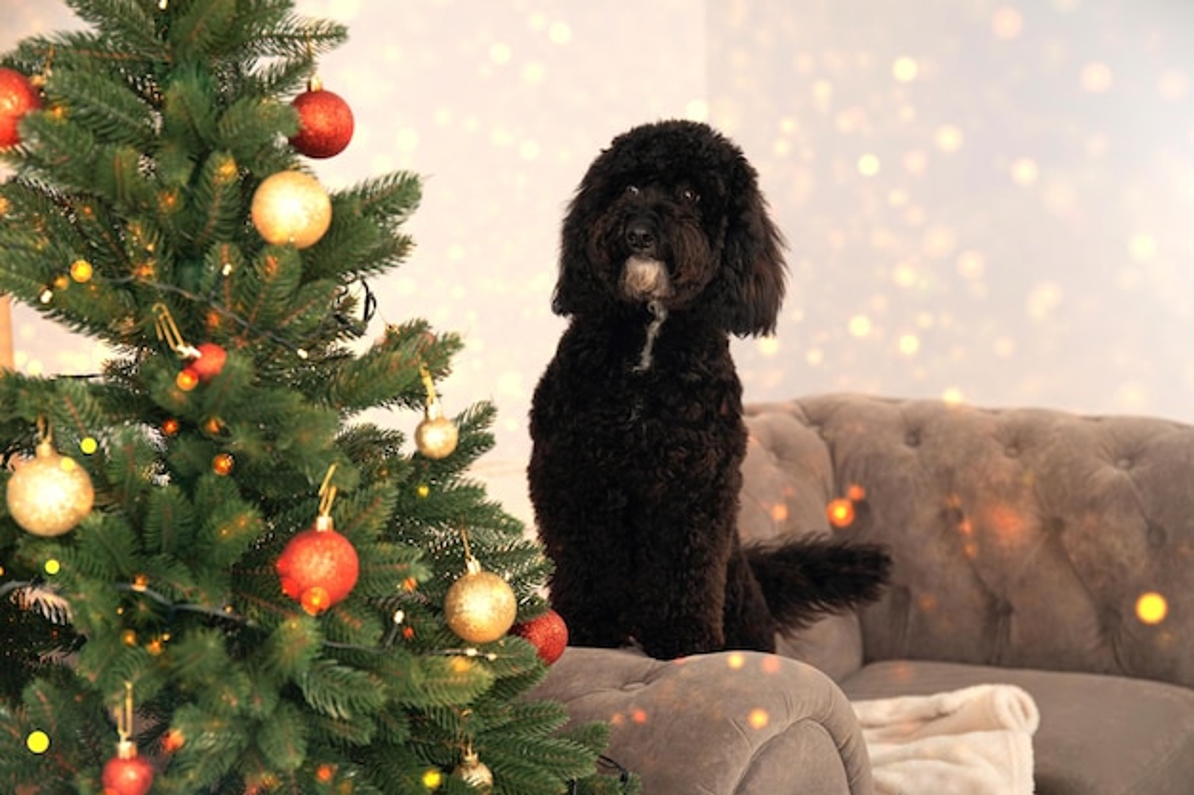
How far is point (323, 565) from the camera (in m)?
1.07
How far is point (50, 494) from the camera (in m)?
1.05
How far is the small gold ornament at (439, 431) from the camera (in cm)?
130.2
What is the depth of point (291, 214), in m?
1.15
